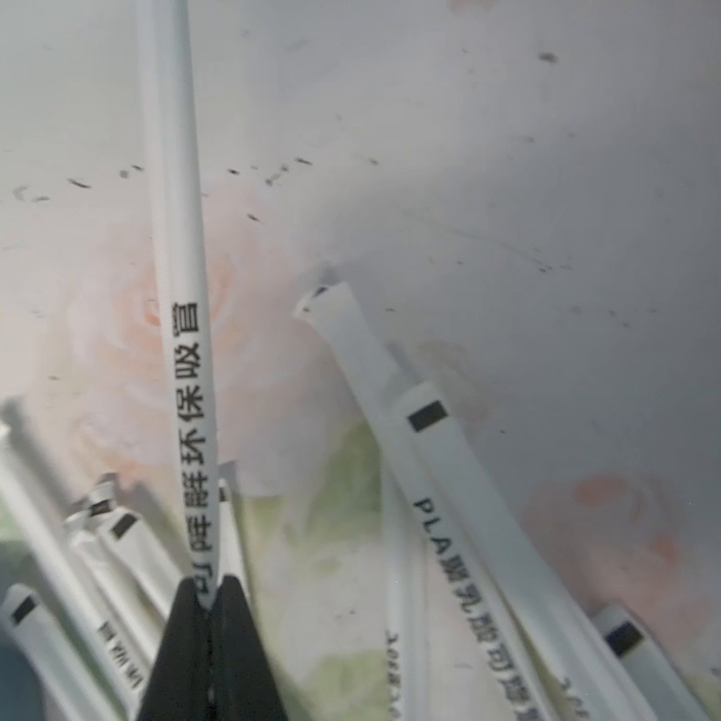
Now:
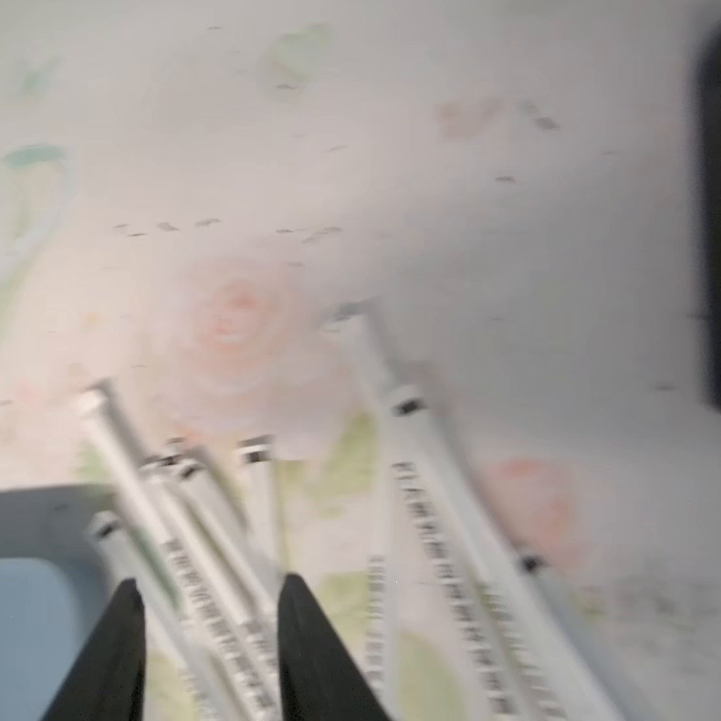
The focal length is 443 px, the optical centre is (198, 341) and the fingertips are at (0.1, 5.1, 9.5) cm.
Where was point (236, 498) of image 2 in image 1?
[188, 557]
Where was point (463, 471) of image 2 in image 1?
[512, 505]
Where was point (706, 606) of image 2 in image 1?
out of view
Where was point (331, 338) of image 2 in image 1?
[308, 320]
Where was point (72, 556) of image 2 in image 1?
out of view
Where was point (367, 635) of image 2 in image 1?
out of view
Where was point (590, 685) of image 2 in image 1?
out of view
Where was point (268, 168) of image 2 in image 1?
[205, 87]
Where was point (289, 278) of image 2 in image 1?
[244, 238]
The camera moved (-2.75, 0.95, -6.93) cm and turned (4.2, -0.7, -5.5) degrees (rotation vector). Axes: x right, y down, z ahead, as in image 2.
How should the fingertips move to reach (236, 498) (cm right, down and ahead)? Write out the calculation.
In image 1: (188, 557)
Lens distortion: small
Corrected for the turn = (188, 557) rotated by (-4.2, 0.7, 5.5) degrees = (170, 597)
Parallax in y = 597 - 498 = 99 px
Pixels from centre = 597 - 341 = 256 px
Depth = (focal length * move down - pixels from centre * move ahead) / parallax = (443 * 0.95 - 256 * (-6.93)) / 99 = (420.85 - (-1774.08)) / 99 = 2194.93 / 99 = 22.2 cm
Right of the camera ≈ 1.9 cm
Down from the camera ≈ 7.3 cm
From the fingertips = (right, down, depth) - fingertips = (1.9, 7.3, 22.2) - (0.1, 5.1, 9.5) = (1.8, 2.2, 12.7) cm
Would the fingertips close on that exact spot? no
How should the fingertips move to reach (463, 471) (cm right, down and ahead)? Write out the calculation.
In image 1: (512, 505)
Lens distortion: small
Corrected for the turn = (512, 505) rotated by (-4.2, 0.7, 5.5) degrees = (511, 576)
Parallax in y = 576 - 471 = 105 px
Pixels from centre = 576 - 341 = 235 px
Depth = (focal length * move down - pixels from centre * move ahead) / parallax = (443 * 0.95 - 235 * (-6.93)) / 105 = (420.85 - (-1628.55)) / 105 = 2049.4 / 105 = 19.5 cm
Right of the camera ≈ 11.7 cm
Down from the camera ≈ 5.3 cm
From the fingertips = (right, down, depth) - fingertips = (11.7, 5.3, 19.5) - (0.1, 5.1, 9.5) = (11.6, 0.2, 10.0) cm
Would the fingertips close on that exact spot? no
